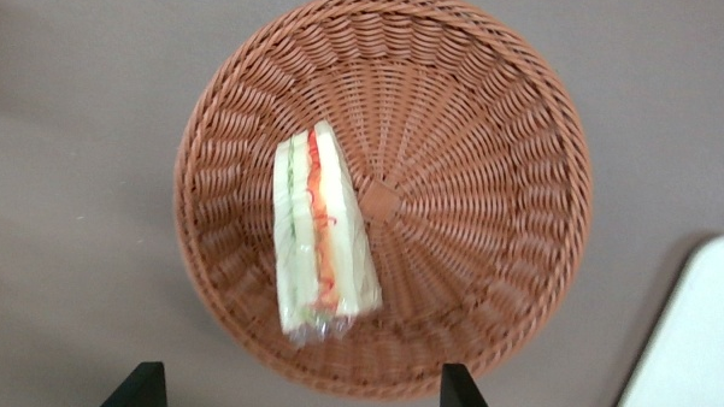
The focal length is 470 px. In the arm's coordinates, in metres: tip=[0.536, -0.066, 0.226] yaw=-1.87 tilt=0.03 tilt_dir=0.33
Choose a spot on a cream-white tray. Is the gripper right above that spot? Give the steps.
Cream-white tray: pixel (681, 395)
Spot straight below the gripper: (323, 284)
Offset right in the picture ≈ 0.305 m
Offset up in the picture ≈ -0.135 m
Picture right, in the arm's axes = (cos(yaw), sin(yaw)) = (cos(-1.87), sin(-1.87)) = (-0.295, -0.956)
Picture up, in the arm's axes = (-sin(yaw), cos(yaw)) = (0.956, -0.295)
Move = offset right × picture right + offset up × picture up = 0.305 × (-0.295, -0.956) + (-0.135) × (0.956, -0.295) = (-0.219, -0.252) m
Goal = tip + move = (0.536, -0.066) + (-0.219, -0.252) = (0.317, -0.318) m
Distance to move = √((-0.219)² + (-0.252)²) = 0.334 m
Lined up (within 0.02 m)? 0.334 ≥ 0.02, so no
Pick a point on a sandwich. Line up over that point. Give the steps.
Sandwich: pixel (318, 233)
Spot straight below the gripper: (323, 284)
Offset right in the picture ≈ -0.003 m
Offset up in the picture ≈ 0.027 m
Picture right, in the arm's axes = (cos(yaw), sin(yaw)) = (cos(-1.87), sin(-1.87)) = (-0.295, -0.956)
Picture up, in the arm's axes = (-sin(yaw), cos(yaw)) = (0.956, -0.295)
Move = offset right × picture right + offset up × picture up = -0.003 × (-0.295, -0.956) + 0.027 × (0.956, -0.295) = (0.027, -0.005) m
Goal = tip + move = (0.536, -0.066) + (0.027, -0.005) = (0.563, -0.071) m
Distance to move = √(0.027² + (-0.005)²) = 0.027 m
Lined up already (within 0.02 m)? 0.027 ≥ 0.02, so no
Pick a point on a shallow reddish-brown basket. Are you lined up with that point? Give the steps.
Shallow reddish-brown basket: pixel (471, 106)
Spot straight below the gripper: (323, 284)
Offset right in the picture ≈ 0.108 m
Offset up in the picture ≈ 0.111 m
Picture right, in the arm's axes = (cos(yaw), sin(yaw)) = (cos(-1.87), sin(-1.87)) = (-0.295, -0.956)
Picture up, in the arm's axes = (-sin(yaw), cos(yaw)) = (0.956, -0.295)
Move = offset right × picture right + offset up × picture up = 0.108 × (-0.295, -0.956) + 0.111 × (0.956, -0.295) = (0.074, -0.136) m
Goal = tip + move = (0.536, -0.066) + (0.074, -0.136) = (0.610, -0.202) m
Distance to move = √(0.074² + (-0.136)²) = 0.155 m
Lined up (within 0.02 m)? 0.155 ≥ 0.02, so no
